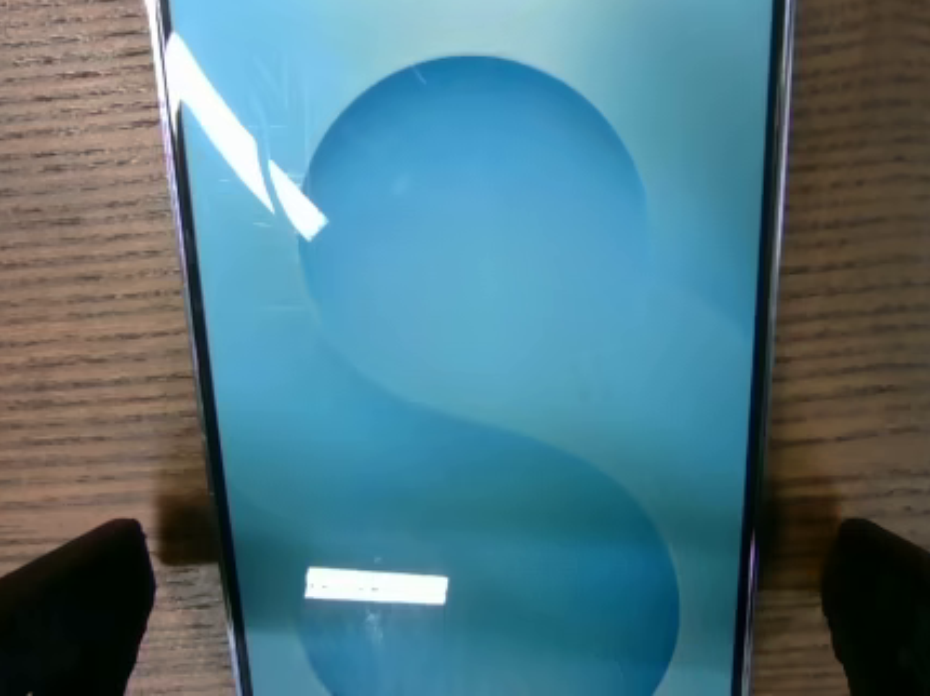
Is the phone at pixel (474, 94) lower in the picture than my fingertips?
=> no
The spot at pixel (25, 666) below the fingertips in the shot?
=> yes
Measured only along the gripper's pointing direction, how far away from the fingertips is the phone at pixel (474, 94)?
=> 15 millimeters
